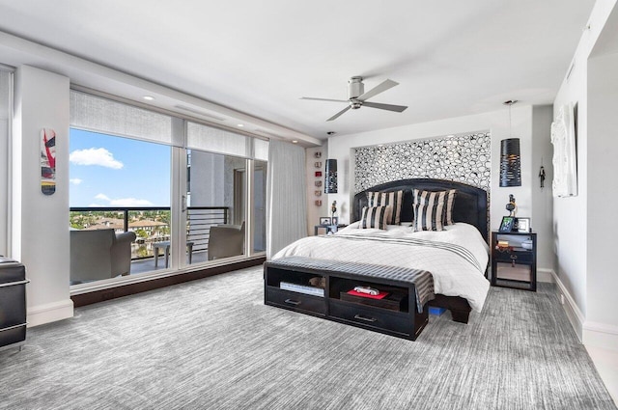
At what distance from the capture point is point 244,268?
17.1 feet

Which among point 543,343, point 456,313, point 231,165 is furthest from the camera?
point 231,165

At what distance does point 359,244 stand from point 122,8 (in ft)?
9.11

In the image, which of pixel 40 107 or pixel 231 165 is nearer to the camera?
pixel 40 107

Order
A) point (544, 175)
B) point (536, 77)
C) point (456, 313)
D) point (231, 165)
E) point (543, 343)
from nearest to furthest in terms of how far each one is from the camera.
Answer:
point (543, 343) < point (456, 313) < point (536, 77) < point (544, 175) < point (231, 165)

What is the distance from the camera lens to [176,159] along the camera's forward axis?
4215 millimetres

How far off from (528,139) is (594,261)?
2374mm

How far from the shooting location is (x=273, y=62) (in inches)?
117

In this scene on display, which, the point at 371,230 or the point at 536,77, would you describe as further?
the point at 371,230

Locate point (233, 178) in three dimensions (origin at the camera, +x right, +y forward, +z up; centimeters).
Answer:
(-130, 538, 45)

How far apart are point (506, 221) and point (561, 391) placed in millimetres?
2708

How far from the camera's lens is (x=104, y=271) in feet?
11.6

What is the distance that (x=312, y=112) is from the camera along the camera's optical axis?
4.49 meters

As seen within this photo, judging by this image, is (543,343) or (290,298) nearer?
(543,343)

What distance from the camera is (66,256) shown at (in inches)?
119

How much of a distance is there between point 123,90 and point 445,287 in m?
3.78

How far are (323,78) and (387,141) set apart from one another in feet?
7.50

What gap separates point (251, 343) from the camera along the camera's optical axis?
2363mm

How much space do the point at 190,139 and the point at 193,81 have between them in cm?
115

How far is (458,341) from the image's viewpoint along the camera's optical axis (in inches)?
93.7

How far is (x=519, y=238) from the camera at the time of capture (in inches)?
151

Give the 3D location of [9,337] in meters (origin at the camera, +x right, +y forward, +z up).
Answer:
(-2.07, 2.17, -0.91)

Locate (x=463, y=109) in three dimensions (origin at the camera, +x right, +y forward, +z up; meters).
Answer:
(2.11, 4.30, 1.31)
